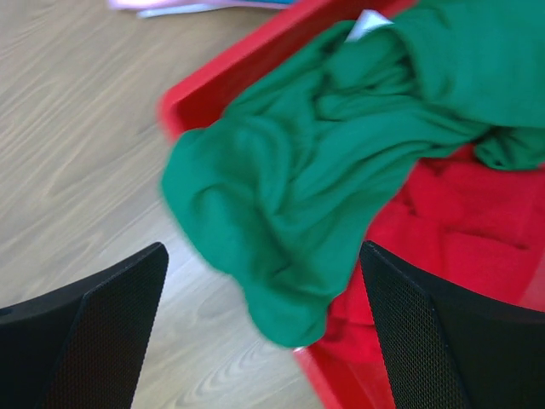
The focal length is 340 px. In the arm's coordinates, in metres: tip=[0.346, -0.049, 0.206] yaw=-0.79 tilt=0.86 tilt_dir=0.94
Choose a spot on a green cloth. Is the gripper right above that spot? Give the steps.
Green cloth: pixel (275, 191)
Spot straight below the gripper: (292, 228)
Gap right in the image ≈ -0.016 m
Gap up in the image ≈ 0.030 m
Image right, in the arm's axes = (cos(yaw), sin(yaw)) = (cos(-0.79), sin(-0.79)) = (0.704, -0.710)
Image up, in the arm's axes = (-sin(yaw), cos(yaw)) = (0.710, 0.704)
Move = gap right * image right + gap up * image up = -0.016 * (0.704, -0.710) + 0.030 * (0.710, 0.704) = (0.010, 0.032) m
Target = tip + move = (0.346, -0.049) + (0.010, 0.032) = (0.356, -0.017) m
Distance to move = sqrt(0.010^2 + 0.032^2) = 0.034 m
Lined up (within 0.02 m)? 0.034 >= 0.02, so no
